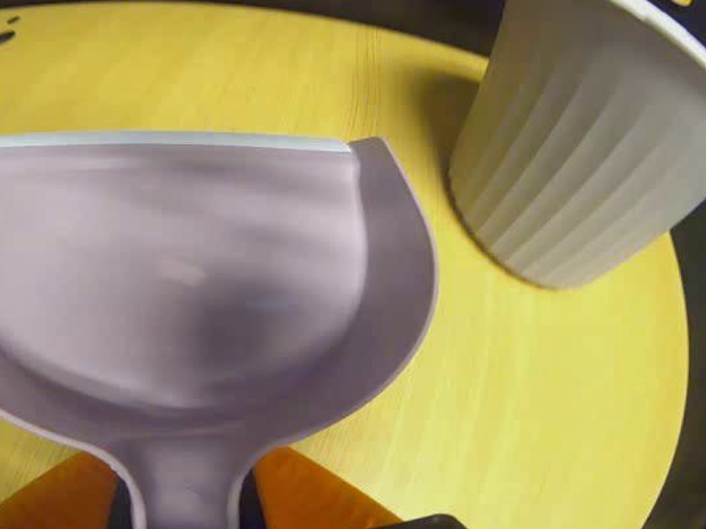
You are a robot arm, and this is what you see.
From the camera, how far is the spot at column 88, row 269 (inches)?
5.4
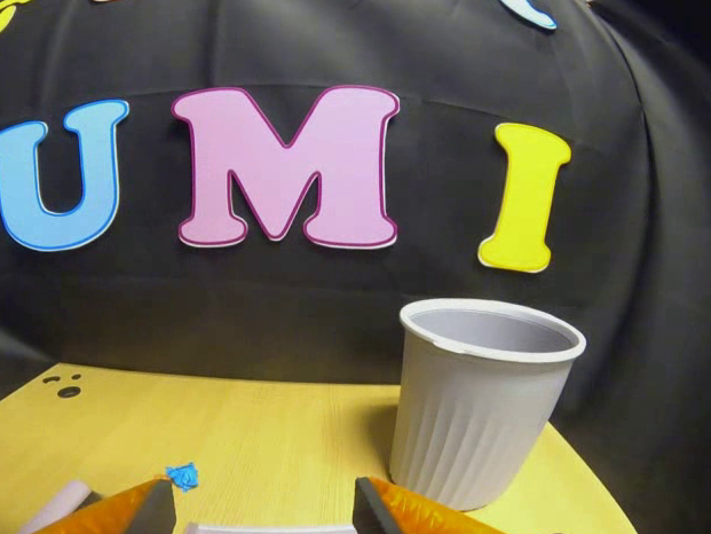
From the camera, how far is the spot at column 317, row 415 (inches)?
23.1
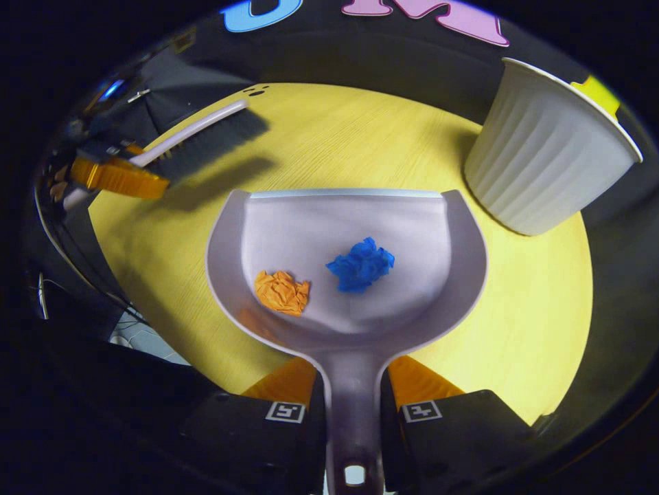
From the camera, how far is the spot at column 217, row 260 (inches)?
5.6
